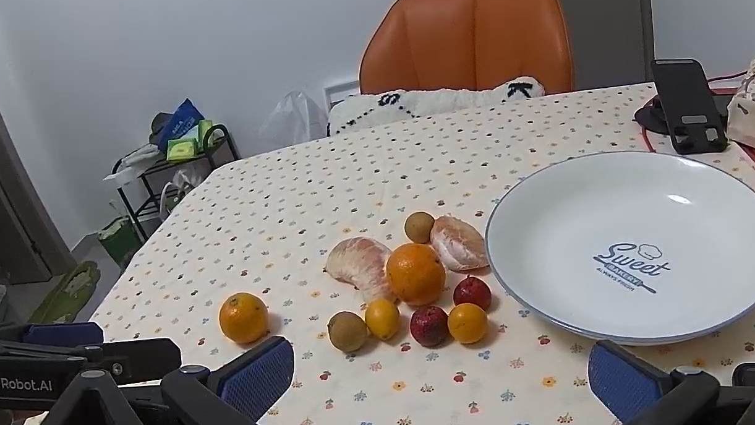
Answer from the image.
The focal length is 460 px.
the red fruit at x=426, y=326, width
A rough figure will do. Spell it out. two centimetres
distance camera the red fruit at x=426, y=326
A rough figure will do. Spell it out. twenty-nine centimetres
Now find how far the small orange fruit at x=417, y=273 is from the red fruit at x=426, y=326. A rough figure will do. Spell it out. four centimetres
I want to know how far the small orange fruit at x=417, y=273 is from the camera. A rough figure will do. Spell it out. thirty-one centimetres
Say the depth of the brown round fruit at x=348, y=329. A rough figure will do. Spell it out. twenty-nine centimetres
